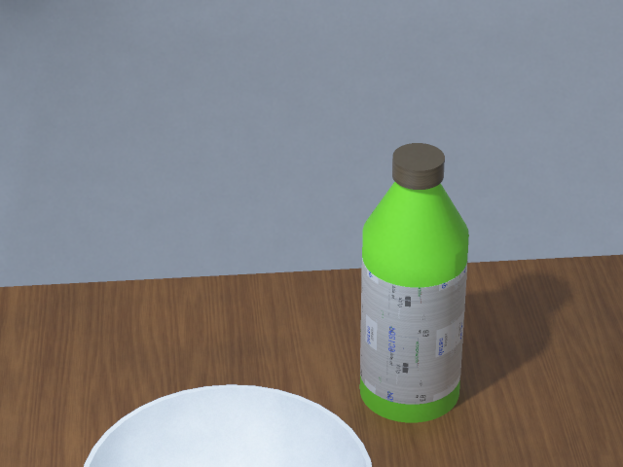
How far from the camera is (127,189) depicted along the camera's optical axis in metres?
2.848

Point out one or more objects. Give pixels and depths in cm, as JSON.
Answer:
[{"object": "bottle", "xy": [413, 293], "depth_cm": 100.8}]

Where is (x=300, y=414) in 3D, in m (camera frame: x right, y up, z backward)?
(-0.007, -0.107, -1.013)

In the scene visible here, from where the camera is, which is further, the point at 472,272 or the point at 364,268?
the point at 472,272

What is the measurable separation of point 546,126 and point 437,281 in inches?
80.31

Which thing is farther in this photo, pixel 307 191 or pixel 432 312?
pixel 307 191

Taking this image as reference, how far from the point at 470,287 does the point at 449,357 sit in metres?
0.141

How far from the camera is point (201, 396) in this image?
1.019 meters

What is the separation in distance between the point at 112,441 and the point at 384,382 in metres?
0.174

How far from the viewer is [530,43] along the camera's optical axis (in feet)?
10.680

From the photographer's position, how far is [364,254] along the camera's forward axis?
1020mm

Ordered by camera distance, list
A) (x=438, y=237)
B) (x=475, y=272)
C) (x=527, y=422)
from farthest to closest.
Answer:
(x=475, y=272)
(x=527, y=422)
(x=438, y=237)

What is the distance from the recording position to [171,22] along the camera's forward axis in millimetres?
3326

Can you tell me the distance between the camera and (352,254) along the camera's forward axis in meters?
2.695

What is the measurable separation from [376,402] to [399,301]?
0.085 m

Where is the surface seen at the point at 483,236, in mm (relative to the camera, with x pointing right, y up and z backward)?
(272, -5, -2733)

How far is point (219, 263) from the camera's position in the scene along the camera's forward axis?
105.36 inches

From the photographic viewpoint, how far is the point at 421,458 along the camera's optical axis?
1038 mm
